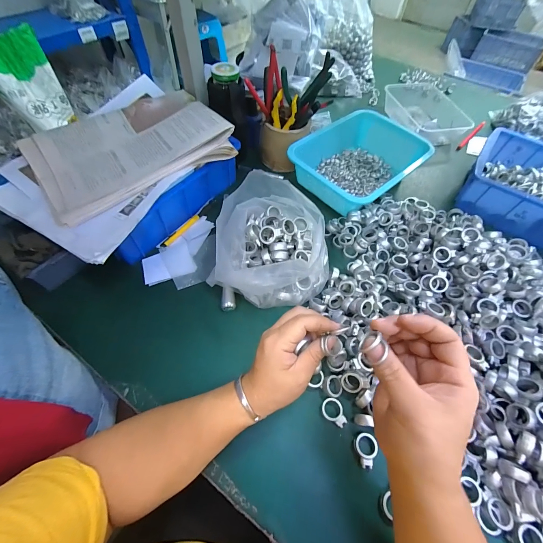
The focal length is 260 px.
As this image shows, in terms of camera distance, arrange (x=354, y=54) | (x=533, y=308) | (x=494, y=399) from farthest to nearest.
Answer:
(x=354, y=54) > (x=533, y=308) > (x=494, y=399)

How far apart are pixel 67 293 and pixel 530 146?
2.988ft

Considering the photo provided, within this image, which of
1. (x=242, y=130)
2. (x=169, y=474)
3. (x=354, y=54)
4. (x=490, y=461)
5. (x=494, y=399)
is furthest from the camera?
(x=354, y=54)

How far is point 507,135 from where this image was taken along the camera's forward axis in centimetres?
55.6

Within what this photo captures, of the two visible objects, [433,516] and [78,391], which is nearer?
[433,516]

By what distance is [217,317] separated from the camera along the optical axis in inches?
15.25

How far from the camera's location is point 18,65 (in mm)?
1051

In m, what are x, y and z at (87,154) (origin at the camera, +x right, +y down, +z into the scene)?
(-0.285, -0.180, 0.405)

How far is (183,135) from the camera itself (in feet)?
1.327

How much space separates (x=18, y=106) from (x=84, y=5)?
582 millimetres

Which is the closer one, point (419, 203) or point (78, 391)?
point (78, 391)

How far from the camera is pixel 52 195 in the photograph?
0.365m

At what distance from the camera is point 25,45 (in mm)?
1036

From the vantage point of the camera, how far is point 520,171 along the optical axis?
21.34 inches

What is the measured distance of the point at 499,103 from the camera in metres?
0.747

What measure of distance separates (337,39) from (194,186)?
63.6 cm

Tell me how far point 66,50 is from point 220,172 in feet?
5.185

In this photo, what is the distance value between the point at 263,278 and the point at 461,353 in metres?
0.229

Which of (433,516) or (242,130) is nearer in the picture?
(433,516)

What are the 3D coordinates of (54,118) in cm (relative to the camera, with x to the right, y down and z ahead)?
(-100.6, -70.7, 121.2)

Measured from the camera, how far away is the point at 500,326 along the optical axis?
0.363 m

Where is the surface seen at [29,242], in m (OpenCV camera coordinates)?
(-0.343, -0.041, 0.371)

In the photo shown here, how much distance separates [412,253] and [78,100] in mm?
1931
